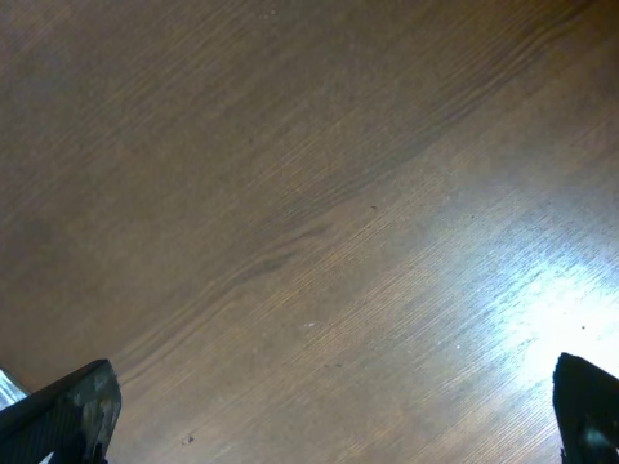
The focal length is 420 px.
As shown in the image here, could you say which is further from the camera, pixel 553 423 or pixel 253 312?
pixel 253 312

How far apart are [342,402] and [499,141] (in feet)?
0.902

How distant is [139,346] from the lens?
378mm

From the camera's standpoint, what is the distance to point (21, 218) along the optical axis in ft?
1.208

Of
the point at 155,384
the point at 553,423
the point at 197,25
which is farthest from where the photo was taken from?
the point at 155,384

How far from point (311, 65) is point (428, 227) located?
6.86 inches

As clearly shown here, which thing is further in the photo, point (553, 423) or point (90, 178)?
point (90, 178)

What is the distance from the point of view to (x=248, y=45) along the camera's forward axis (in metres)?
0.356

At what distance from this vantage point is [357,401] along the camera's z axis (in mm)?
384

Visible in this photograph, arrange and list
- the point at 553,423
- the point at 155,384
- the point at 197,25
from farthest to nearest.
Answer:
the point at 155,384
the point at 197,25
the point at 553,423

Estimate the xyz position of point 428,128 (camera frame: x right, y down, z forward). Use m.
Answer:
(0.104, -0.091, 0.362)

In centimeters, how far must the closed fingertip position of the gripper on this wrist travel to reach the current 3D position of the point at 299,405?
31.5

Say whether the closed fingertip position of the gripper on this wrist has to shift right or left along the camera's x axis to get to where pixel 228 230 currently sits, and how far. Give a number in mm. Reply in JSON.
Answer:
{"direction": "left", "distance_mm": 72}

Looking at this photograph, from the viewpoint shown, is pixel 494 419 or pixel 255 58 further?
pixel 494 419

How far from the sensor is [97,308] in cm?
37.5

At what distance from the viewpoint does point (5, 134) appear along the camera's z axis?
362 mm

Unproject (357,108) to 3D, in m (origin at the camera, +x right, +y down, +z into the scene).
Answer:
(0.042, -0.106, 0.360)

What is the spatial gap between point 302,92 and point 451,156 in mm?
142

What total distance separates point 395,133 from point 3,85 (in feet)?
1.107

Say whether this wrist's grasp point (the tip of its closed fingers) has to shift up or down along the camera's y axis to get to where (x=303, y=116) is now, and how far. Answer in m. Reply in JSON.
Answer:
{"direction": "up", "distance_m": 0.134}

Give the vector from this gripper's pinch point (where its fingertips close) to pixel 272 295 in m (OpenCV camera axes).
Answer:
(-0.035, 0.022, 0.280)

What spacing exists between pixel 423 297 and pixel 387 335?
0.157 ft

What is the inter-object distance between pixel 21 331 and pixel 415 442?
373 millimetres

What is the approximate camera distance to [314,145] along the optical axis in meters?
0.363

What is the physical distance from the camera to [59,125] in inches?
14.24

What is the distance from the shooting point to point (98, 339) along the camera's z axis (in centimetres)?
37.8

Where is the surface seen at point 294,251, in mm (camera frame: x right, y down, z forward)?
(-13, 18, 371)
